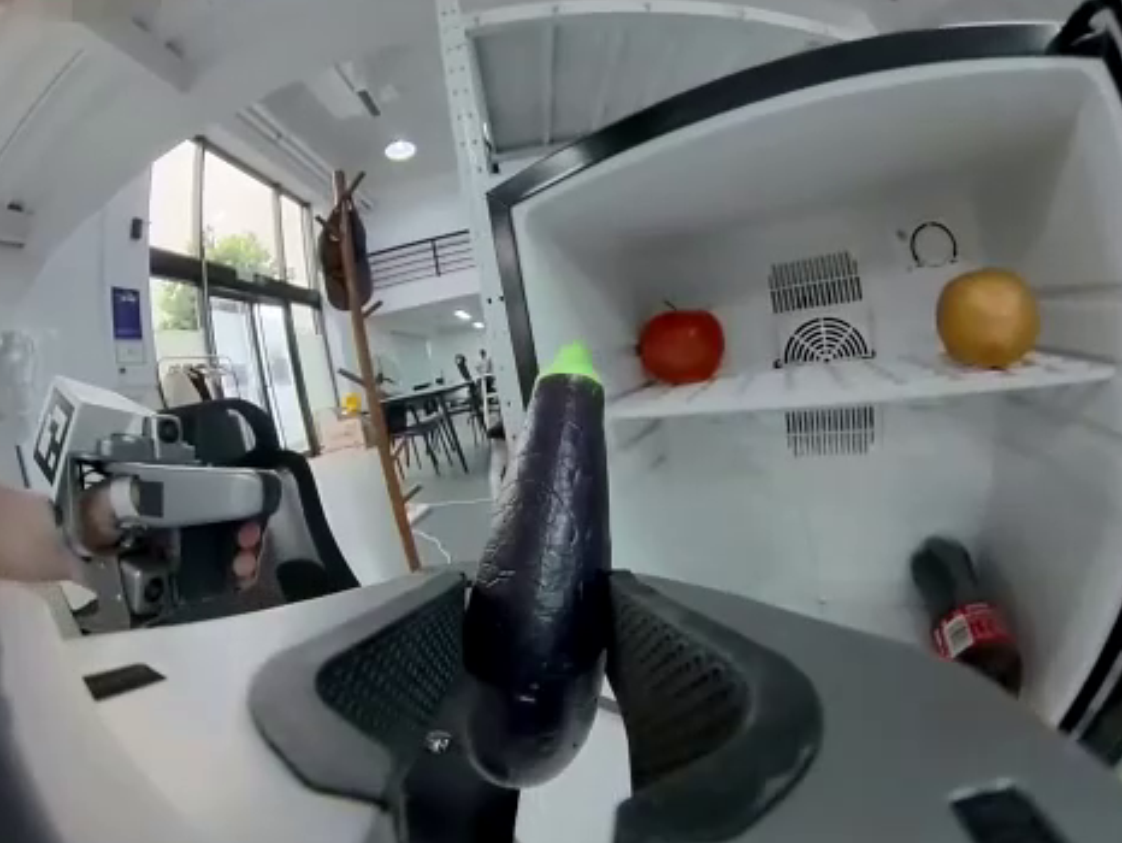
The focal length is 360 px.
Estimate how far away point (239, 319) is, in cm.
363.7
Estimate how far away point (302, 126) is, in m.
3.544
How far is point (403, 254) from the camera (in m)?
5.857
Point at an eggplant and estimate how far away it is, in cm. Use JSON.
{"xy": [547, 523], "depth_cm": 10.7}
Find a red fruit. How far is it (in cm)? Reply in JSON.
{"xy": [680, 343], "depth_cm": 32.0}
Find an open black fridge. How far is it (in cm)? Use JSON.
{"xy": [851, 497], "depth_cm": 29.3}
